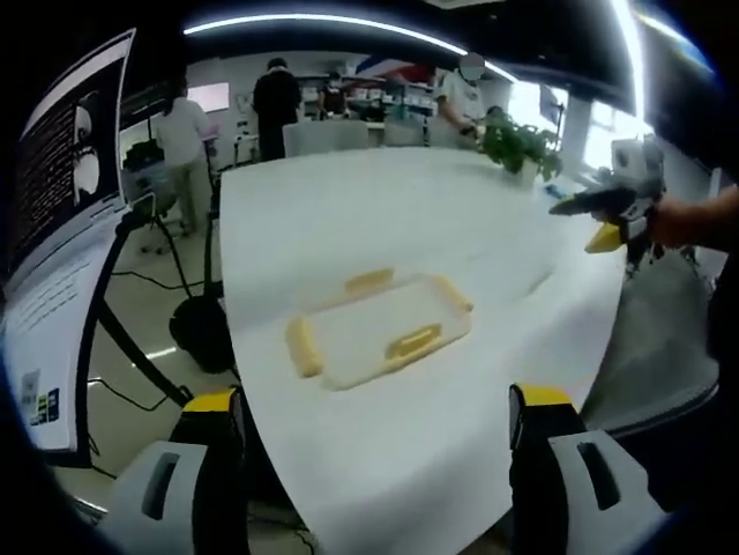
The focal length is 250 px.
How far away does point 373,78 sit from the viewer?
409.0 cm

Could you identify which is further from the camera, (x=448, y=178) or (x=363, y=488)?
(x=448, y=178)

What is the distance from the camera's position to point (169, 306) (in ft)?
3.955

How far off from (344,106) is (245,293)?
14.302ft

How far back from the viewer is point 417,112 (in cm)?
450.6

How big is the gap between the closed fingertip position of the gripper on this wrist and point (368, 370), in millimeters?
100

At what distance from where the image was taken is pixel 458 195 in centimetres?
61.1

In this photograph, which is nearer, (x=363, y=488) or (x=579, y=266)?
(x=363, y=488)

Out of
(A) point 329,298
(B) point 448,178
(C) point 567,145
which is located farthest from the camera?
(C) point 567,145

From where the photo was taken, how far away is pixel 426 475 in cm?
14.2

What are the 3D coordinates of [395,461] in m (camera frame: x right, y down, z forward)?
(0.014, 0.144, 0.152)

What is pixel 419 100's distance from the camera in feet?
14.160

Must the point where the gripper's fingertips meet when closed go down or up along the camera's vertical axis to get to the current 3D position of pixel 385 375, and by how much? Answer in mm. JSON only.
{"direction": "down", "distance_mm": 40}

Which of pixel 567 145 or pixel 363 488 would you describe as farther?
pixel 567 145

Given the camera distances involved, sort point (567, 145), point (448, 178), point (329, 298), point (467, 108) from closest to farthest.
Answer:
point (329, 298)
point (448, 178)
point (467, 108)
point (567, 145)

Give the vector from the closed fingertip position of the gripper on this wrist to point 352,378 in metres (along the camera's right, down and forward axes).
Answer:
(-0.020, 0.042, 0.086)

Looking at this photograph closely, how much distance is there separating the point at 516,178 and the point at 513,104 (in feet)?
17.657

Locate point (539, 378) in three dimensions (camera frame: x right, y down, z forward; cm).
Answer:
(17.8, 11.0, 20.8)

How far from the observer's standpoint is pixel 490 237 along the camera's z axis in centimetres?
43.7

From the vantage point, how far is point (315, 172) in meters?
0.725

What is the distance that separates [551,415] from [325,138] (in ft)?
4.056

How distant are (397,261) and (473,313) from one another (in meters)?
0.134

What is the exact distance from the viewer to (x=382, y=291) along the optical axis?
30.3cm

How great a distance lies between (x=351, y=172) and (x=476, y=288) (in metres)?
0.579

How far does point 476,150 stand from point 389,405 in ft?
5.908

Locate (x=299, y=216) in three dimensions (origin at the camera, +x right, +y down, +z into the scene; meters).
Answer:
(-0.154, -0.121, 0.460)

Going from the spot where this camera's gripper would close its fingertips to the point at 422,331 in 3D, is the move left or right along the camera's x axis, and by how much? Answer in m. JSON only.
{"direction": "right", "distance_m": 0.043}
